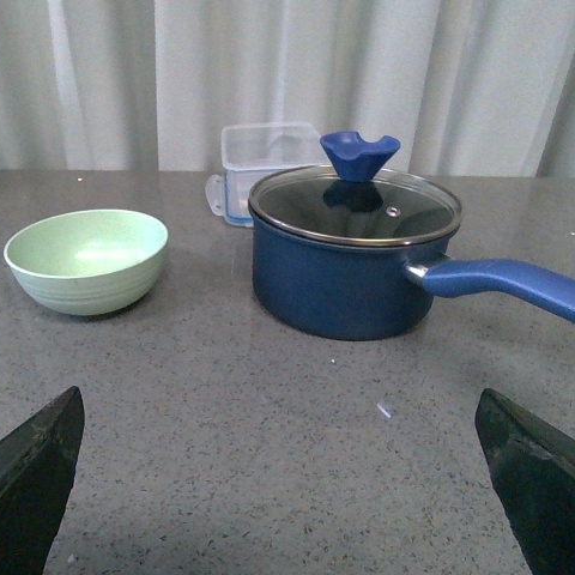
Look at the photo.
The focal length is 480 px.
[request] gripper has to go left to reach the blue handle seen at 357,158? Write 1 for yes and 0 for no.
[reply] 0
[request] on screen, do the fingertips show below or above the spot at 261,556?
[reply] The fingertips appear above the spot at 261,556 in the picture.
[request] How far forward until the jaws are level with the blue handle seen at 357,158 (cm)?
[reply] Counting only the direction the gripper points, the blue handle seen at 357,158 is ahead of the jaw tips by 27.6 centimetres.
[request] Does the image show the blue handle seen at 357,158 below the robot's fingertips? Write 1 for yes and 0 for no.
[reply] 0.
